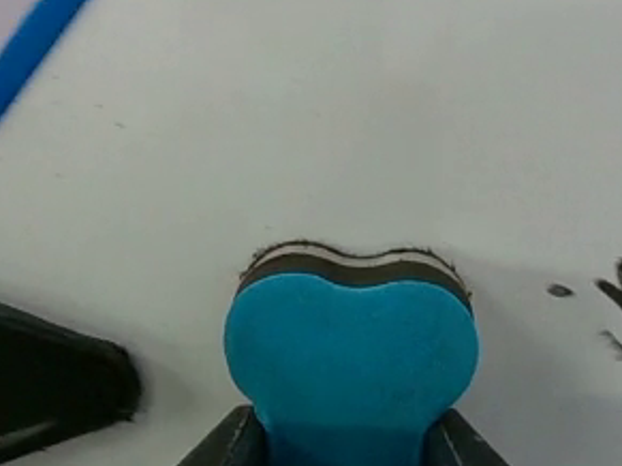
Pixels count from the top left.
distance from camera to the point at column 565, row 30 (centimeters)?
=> roughly 13.3 centimeters
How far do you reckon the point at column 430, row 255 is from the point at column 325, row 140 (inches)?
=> roughly 1.0 inches
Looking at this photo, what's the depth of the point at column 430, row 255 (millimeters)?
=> roughly 141 millimeters
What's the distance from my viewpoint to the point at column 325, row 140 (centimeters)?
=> roughly 13.6 centimeters
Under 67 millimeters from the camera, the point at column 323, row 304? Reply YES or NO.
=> NO
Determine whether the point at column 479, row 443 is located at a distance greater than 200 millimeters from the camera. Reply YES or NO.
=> NO
